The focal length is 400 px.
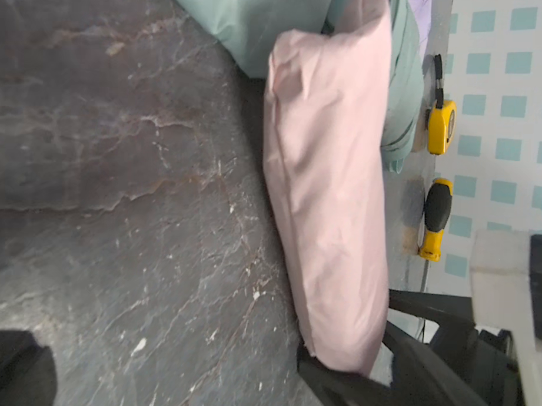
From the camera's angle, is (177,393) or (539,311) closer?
(177,393)

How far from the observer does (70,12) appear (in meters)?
0.083

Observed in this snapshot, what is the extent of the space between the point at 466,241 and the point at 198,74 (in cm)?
64.7

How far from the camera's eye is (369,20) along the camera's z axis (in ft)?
0.467

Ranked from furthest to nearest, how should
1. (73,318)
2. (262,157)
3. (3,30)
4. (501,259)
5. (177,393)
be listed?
(501,259) → (262,157) → (177,393) → (73,318) → (3,30)

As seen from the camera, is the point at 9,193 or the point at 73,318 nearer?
the point at 9,193

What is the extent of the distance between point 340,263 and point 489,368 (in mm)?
123

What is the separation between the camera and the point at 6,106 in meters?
0.075

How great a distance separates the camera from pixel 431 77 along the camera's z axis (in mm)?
518

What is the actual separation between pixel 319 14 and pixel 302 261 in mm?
101

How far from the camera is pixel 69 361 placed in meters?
0.102

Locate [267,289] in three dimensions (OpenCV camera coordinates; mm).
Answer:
(-3, 38, 198)

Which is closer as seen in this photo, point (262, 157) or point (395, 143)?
point (262, 157)

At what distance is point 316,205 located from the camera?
6.42 inches

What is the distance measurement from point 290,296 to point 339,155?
0.315 ft

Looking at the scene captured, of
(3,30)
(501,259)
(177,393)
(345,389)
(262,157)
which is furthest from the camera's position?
(345,389)

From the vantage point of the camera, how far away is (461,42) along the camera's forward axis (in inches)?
25.44

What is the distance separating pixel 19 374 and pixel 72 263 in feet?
0.083

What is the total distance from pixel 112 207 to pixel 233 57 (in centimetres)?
6.6

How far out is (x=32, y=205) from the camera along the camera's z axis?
3.34 inches

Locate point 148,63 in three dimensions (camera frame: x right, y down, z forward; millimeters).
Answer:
(-36, -38, 107)

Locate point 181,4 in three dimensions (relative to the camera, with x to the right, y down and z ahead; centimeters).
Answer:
(-2.7, -5.6, 11.0)

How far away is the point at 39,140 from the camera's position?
3.27 inches
